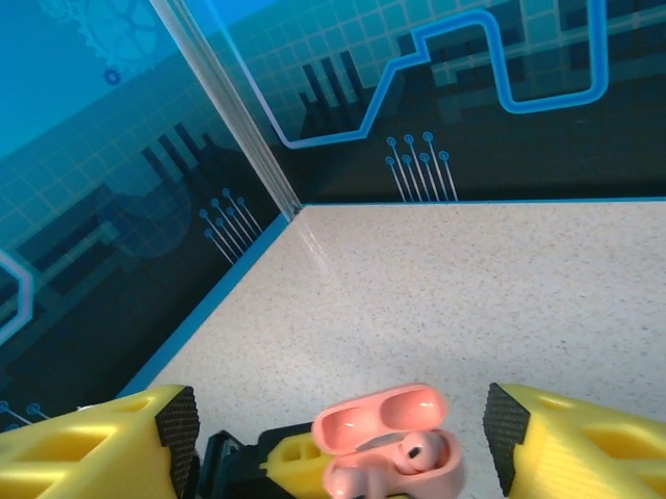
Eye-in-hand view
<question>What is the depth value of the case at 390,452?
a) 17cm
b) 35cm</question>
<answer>a</answer>
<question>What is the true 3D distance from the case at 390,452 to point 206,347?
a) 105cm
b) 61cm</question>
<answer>b</answer>
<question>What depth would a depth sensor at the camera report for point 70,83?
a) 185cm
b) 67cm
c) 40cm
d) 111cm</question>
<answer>b</answer>
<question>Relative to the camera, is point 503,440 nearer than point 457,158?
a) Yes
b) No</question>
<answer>a</answer>
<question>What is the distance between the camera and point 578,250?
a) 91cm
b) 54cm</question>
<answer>b</answer>
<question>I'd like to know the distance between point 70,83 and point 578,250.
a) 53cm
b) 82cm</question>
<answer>b</answer>
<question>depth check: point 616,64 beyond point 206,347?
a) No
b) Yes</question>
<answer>a</answer>
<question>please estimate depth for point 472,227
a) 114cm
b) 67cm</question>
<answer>b</answer>
